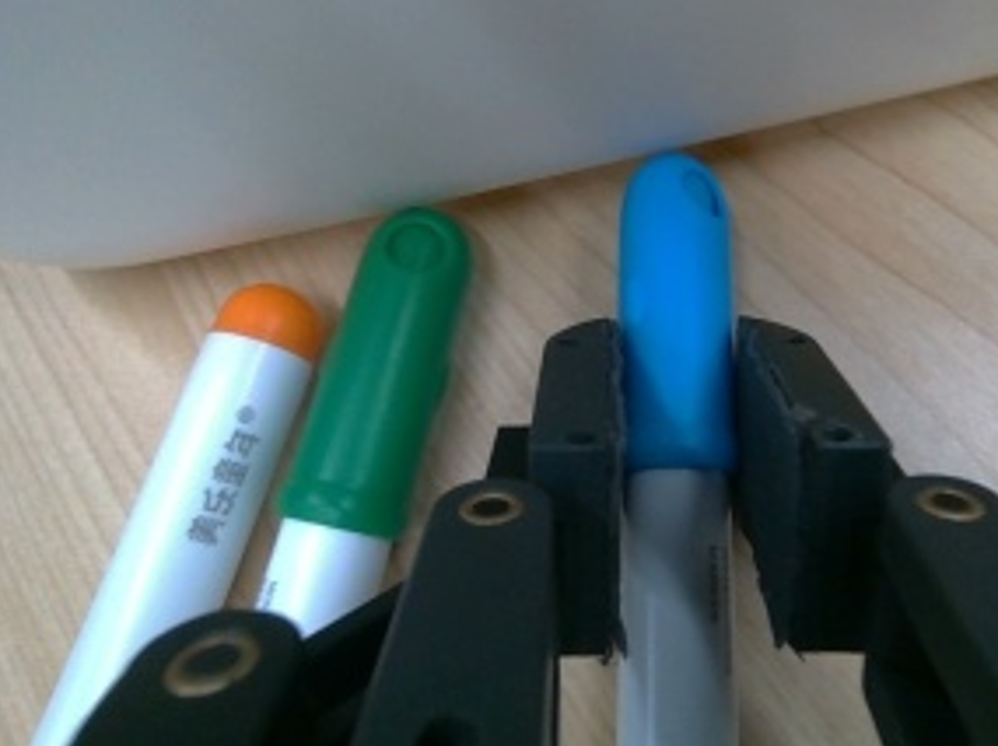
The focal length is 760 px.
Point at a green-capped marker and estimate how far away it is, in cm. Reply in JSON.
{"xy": [386, 373], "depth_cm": 10.2}
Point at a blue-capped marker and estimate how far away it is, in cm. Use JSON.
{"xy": [677, 313], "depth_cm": 9.1}
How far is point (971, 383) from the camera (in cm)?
11.4
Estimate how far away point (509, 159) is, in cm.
10.8
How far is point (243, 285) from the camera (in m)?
0.123
